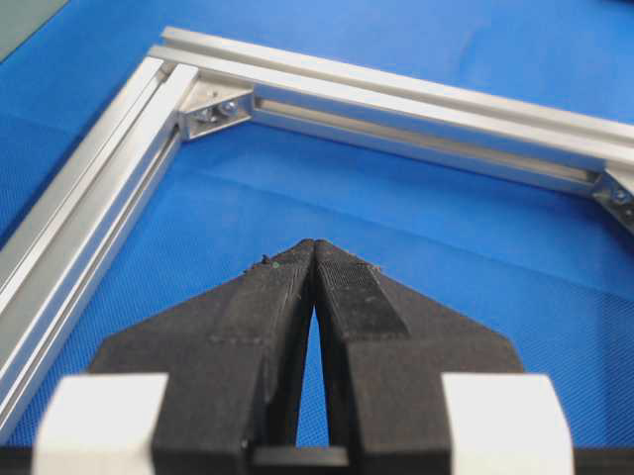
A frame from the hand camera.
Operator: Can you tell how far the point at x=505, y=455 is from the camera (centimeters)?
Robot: 6.2
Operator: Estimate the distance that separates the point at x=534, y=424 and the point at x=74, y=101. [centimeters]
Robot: 32.7
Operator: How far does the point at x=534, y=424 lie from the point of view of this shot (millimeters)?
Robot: 64
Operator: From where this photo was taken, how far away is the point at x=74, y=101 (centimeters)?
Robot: 34.1
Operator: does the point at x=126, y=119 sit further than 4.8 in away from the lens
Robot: Yes.
